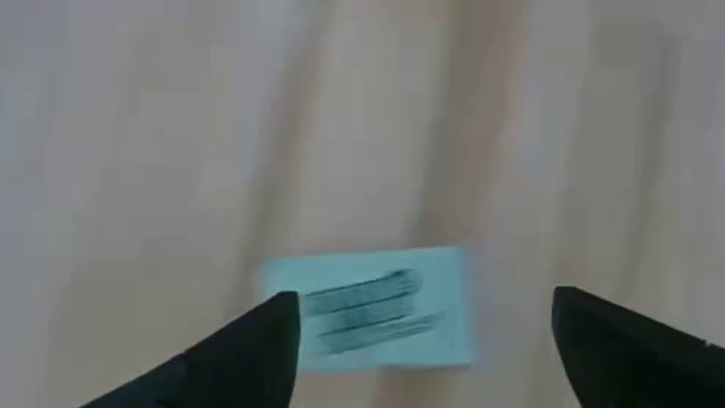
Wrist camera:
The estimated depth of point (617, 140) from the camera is fifteen centimetres.
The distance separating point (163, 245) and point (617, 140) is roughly fifteen centimetres.
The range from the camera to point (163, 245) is fourteen centimetres.
